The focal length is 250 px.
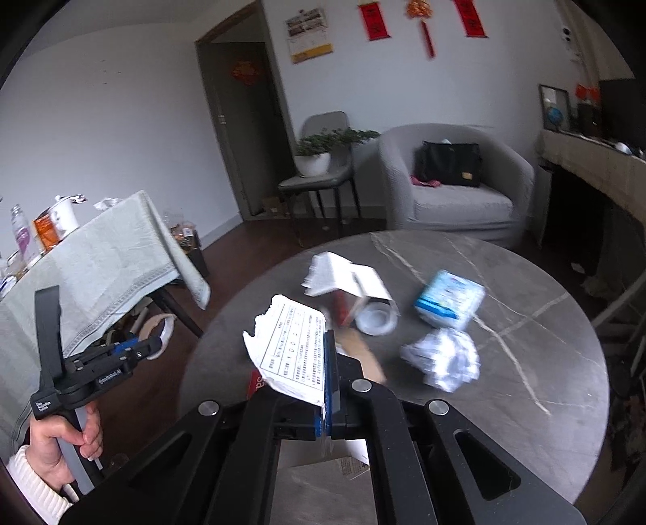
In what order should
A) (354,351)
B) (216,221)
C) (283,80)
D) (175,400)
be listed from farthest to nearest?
(216,221)
(283,80)
(175,400)
(354,351)

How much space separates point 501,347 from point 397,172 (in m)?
0.800

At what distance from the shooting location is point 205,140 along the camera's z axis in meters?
1.886

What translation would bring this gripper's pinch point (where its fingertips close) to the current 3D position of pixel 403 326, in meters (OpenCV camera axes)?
(0.083, 0.020, 0.114)

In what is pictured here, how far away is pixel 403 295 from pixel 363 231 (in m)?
1.391

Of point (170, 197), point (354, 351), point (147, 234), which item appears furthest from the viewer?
point (170, 197)

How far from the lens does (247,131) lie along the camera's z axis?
216.0cm

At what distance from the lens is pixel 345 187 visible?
5.690 feet

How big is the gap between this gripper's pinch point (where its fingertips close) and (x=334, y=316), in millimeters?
152

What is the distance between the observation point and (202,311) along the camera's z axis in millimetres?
1248

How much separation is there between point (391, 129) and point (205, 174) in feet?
5.491

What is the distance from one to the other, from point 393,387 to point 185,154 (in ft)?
7.502

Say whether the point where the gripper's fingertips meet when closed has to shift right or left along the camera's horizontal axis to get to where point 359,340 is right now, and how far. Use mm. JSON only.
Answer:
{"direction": "right", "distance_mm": 29}

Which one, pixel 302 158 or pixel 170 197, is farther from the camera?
pixel 170 197

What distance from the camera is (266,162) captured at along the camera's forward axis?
2426 mm

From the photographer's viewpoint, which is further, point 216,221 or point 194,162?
point 216,221

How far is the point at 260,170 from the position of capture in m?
2.401

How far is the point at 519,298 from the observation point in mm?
225

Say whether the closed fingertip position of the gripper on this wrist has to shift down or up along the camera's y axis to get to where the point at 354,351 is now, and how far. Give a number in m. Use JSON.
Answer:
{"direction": "down", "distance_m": 0.027}

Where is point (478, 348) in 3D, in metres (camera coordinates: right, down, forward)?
(0.148, 0.072, 0.194)

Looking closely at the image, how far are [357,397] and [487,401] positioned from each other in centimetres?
15.4

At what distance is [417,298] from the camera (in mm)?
274

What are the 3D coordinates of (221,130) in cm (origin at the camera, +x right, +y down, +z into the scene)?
(-97.1, -136.0, 196.4)

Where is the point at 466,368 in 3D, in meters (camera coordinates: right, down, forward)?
(0.109, 0.073, 0.156)

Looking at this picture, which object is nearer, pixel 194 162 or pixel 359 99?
pixel 359 99

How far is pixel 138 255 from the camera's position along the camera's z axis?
562 millimetres

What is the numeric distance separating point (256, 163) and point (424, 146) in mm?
1799
